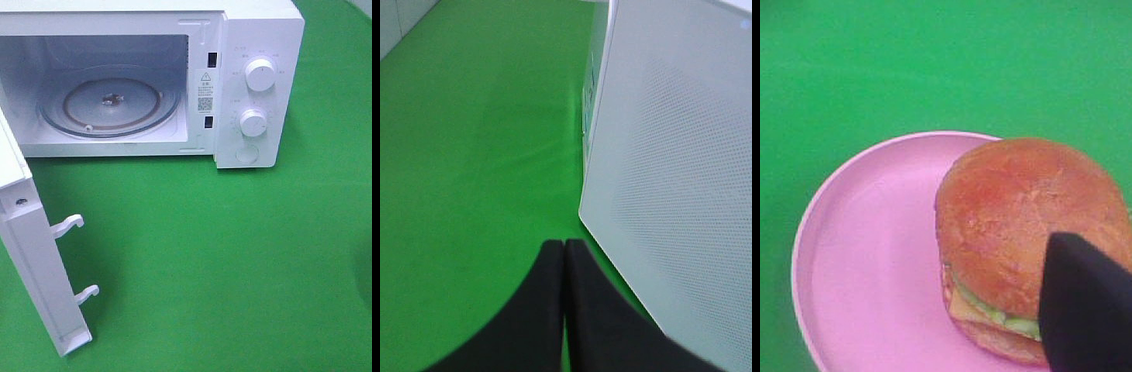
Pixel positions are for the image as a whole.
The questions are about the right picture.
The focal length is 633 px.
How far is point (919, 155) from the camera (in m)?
0.439
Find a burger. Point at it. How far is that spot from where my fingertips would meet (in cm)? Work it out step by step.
Where the fingertips would meet: at (865, 270), depth ≈ 12.0 cm
Burger: at (1032, 250), depth ≈ 30.4 cm
Ahead = object depth - fingertip depth = 30.4 - 12.0 = 18.4 cm
Right of the fingertips ≈ 8.0 cm
Down from the fingertips ≈ 3.8 cm
Total distance = √(ahead² + right² + down²) = √(18.4² + 8.0² + 3.8²) = 20.4 cm
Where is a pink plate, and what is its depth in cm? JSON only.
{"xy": [864, 300], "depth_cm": 37.1}
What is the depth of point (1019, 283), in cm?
30.1
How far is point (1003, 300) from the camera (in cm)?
30.6
